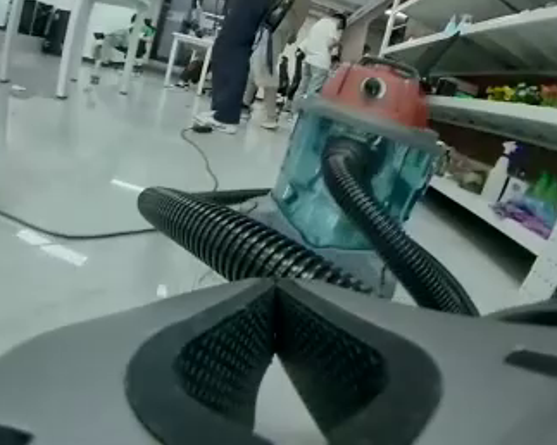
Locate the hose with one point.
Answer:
[235,242]

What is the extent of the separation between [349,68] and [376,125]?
0.124 meters

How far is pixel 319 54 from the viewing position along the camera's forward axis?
289.5 centimetres

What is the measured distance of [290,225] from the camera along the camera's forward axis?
1.670 ft

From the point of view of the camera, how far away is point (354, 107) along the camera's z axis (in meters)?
0.378

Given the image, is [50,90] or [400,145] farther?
[50,90]

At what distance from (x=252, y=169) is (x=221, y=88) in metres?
0.786

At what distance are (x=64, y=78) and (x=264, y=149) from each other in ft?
4.034

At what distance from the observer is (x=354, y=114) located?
0.372 metres

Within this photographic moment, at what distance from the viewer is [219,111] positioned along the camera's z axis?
1.543 metres

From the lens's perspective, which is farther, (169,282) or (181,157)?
(181,157)

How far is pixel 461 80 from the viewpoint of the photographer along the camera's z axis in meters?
1.684

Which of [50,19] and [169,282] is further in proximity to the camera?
[50,19]

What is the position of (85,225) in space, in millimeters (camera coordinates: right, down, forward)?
(-363, 23, 437)

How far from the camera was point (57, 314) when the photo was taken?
0.929ft

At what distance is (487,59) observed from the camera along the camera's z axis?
125.2cm

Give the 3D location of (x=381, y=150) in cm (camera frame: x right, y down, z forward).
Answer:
(16.7, -10.8, 38.9)

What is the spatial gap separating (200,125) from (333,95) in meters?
1.235
